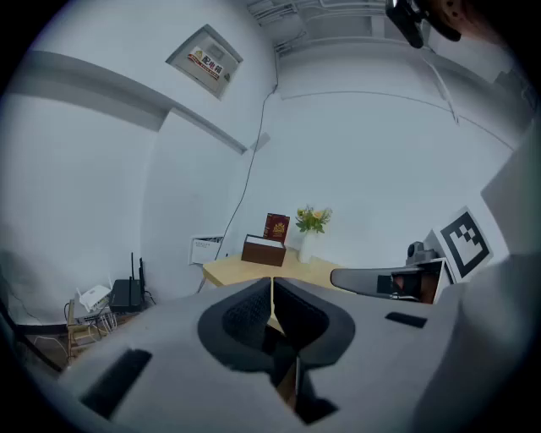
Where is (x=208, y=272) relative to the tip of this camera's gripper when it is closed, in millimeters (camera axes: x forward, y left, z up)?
(319, 242, -158)

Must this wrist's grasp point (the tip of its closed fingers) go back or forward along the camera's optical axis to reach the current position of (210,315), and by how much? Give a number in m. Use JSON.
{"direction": "back", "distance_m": 0.062}

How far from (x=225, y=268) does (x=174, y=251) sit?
0.526 m

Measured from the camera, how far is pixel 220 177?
3.100 ft

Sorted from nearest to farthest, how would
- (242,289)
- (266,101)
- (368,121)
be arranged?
(242,289) < (368,121) < (266,101)

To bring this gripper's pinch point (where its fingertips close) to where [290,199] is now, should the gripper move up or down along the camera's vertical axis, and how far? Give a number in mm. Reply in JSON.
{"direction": "up", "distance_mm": 182}

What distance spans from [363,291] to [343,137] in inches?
39.57

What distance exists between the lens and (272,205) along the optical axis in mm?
1011

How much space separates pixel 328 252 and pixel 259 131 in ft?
3.739

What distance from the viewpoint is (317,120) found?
85.4cm

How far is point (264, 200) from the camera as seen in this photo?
1.054 meters

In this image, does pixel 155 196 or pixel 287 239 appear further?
pixel 287 239

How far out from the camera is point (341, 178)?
2.494ft

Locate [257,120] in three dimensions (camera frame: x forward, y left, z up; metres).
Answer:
(1.045, 0.128, 0.913)

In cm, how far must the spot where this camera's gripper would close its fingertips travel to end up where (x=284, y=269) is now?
51.7

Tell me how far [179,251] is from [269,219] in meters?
0.660

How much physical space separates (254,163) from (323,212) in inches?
31.75

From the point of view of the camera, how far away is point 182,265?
2.577 ft

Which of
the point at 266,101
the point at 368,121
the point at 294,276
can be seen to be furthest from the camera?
the point at 266,101

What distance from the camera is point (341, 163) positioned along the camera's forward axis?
762 mm

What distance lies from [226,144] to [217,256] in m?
0.889

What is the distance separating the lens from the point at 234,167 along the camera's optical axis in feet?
3.443

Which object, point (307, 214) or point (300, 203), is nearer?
point (307, 214)

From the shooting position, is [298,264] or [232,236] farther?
[232,236]

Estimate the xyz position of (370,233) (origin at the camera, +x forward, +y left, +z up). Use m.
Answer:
(0.650, -0.599, -0.105)

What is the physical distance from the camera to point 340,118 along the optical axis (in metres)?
0.763

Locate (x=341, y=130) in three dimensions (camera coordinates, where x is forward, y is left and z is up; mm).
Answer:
(759, -518, 627)
